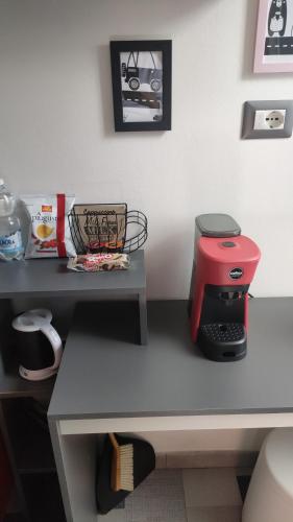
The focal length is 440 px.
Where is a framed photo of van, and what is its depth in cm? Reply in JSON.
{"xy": [142, 85], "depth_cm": 93.2}
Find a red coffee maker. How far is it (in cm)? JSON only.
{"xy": [221, 287], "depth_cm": 87.0}
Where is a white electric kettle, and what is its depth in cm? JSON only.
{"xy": [38, 345], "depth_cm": 93.2}
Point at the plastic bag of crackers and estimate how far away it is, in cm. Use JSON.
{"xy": [99, 262], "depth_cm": 95.8}
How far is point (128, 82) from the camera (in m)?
0.93
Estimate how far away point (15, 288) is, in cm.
89.2
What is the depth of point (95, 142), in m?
0.98
